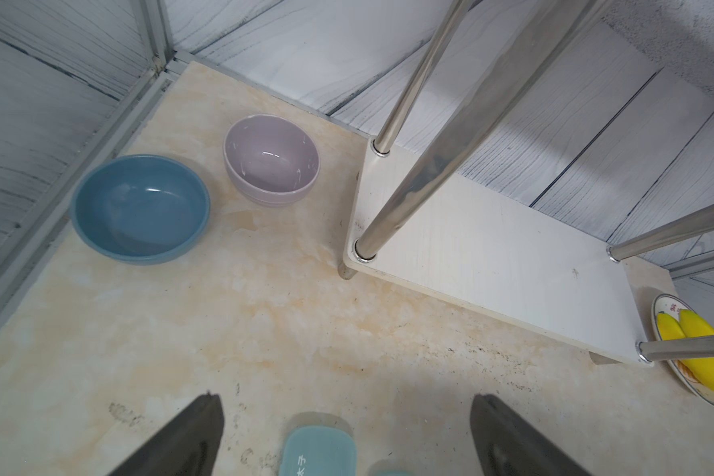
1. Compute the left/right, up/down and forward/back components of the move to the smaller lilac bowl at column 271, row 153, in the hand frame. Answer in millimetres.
left 90 / up 32 / forward 315
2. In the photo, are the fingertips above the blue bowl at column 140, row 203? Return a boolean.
false
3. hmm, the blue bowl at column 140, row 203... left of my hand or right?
left
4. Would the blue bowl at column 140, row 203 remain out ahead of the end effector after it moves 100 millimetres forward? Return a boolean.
true
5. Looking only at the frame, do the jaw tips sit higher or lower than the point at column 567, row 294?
lower
